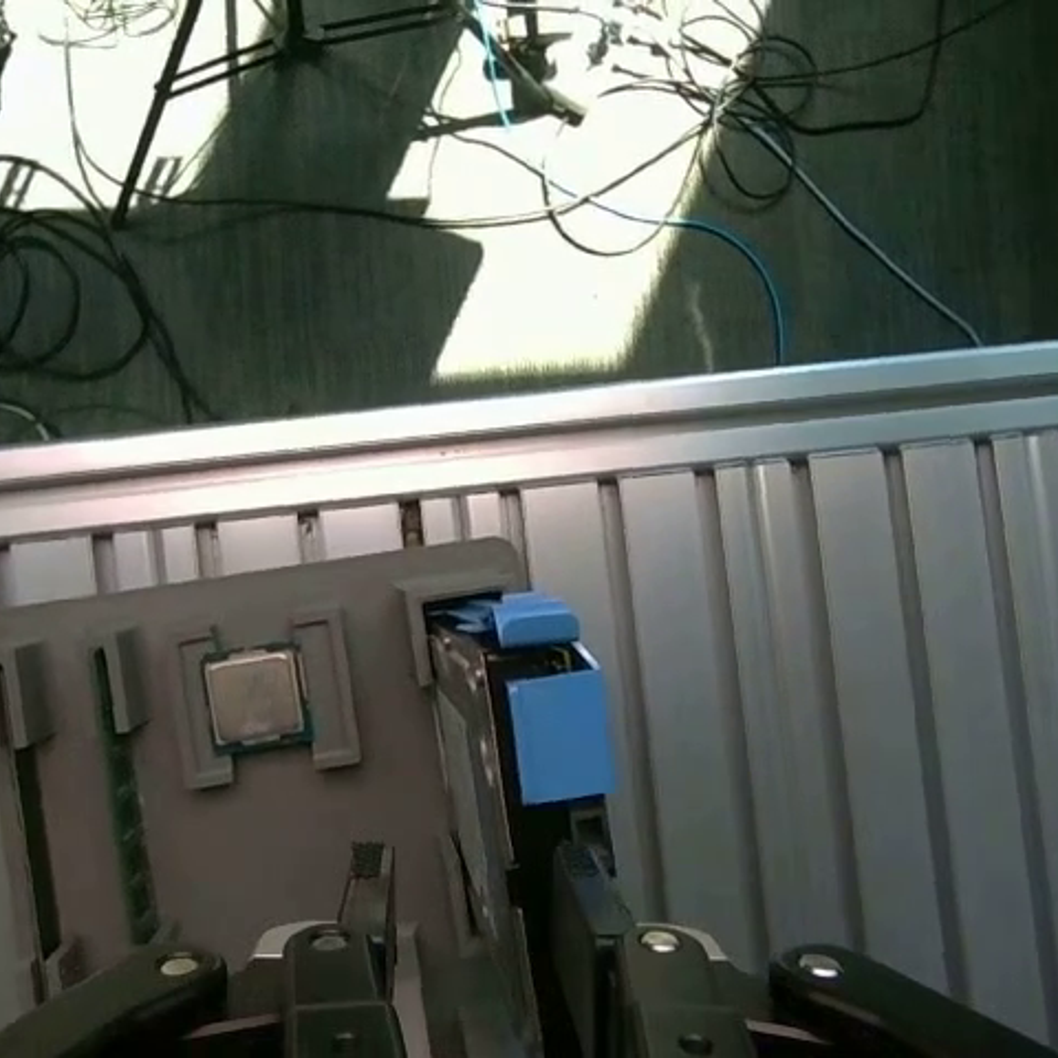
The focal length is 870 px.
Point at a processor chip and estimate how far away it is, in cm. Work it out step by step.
Position in the image: (252, 684)
Endpoints: (207, 704), (303, 691)
Span in the image = sqrt((303 - 207)^2 + (704 - 691)^2) = 97 px
True span: about 3.5 cm
Distance from the camera = focal length * true span / span in the image = 870 * 3.5 / 97 = 31.4 cm
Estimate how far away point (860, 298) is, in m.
1.221
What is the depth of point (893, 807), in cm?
35.1
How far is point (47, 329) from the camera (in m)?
1.168
